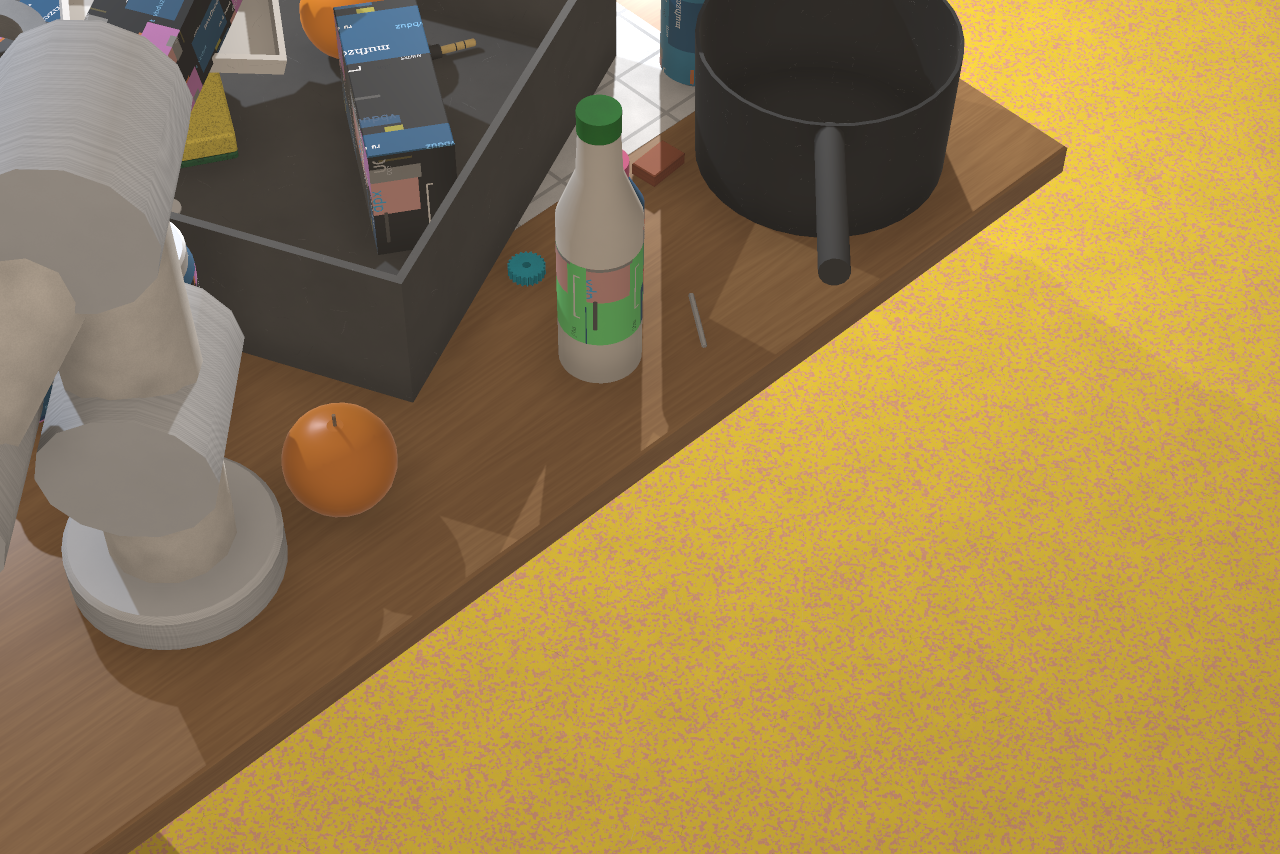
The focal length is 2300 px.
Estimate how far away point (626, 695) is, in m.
2.324
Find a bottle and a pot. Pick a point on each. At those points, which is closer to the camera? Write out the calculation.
Bottle: pixel (599, 252), depth ≈ 153.6 cm
Pot: pixel (823, 85), depth ≈ 184.0 cm
Depths: 153.6 < 184.0
Closer: bottle
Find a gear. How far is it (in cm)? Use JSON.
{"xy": [526, 268], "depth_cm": 169.8}
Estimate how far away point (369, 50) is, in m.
1.711
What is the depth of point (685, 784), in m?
2.257
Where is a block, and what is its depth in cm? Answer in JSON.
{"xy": [658, 163], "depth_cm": 176.7}
